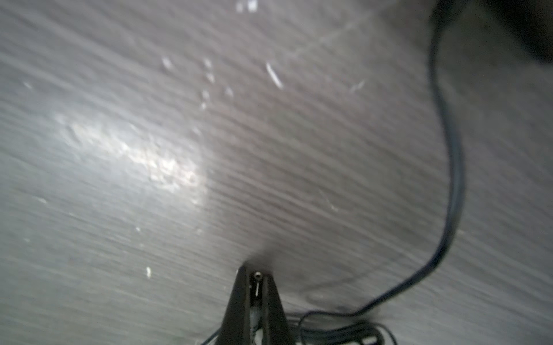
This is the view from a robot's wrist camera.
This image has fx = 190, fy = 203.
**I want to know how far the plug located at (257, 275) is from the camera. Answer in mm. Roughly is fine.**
approx. 94 millimeters

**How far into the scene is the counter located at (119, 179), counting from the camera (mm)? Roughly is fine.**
approx. 74 millimeters

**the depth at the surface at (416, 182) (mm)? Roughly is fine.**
approx. 75 millimeters

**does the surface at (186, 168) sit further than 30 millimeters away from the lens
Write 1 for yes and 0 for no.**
1

